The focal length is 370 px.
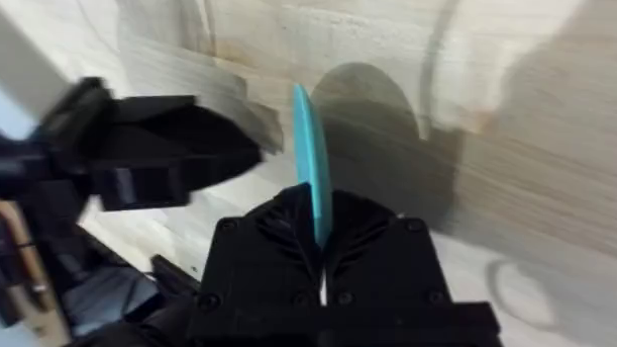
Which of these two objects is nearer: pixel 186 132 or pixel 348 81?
pixel 348 81

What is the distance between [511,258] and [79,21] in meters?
0.439

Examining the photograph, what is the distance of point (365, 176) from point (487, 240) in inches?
3.27

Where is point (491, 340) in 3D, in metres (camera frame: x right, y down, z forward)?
(0.050, 0.046, 0.100)

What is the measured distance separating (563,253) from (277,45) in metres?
0.207

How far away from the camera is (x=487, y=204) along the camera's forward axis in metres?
0.205

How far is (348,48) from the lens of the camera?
0.702ft

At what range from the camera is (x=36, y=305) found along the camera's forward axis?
1470 millimetres

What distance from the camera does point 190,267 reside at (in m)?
0.464

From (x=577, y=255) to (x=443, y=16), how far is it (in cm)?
14.0

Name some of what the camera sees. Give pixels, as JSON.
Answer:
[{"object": "plate", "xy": [313, 152]}]

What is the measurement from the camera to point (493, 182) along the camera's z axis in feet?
0.647

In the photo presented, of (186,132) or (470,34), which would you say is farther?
(186,132)

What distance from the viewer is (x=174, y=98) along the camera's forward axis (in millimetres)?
273

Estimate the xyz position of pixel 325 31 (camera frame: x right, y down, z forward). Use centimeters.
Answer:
(1.0, -8.4, 21.8)

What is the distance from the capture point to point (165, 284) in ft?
1.641

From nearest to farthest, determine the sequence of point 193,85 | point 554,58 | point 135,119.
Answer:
point 554,58 < point 135,119 < point 193,85

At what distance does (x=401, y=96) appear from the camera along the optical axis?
208 mm
